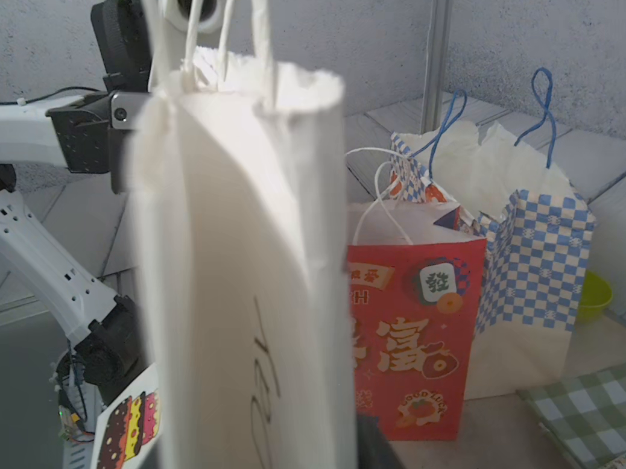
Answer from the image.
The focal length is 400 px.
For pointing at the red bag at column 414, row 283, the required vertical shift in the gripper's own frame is down.
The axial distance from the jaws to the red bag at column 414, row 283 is 271 millimetres.
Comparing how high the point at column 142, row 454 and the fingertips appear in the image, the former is lower.
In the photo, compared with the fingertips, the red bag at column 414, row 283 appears higher.
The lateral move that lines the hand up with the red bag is 142 millimetres right.
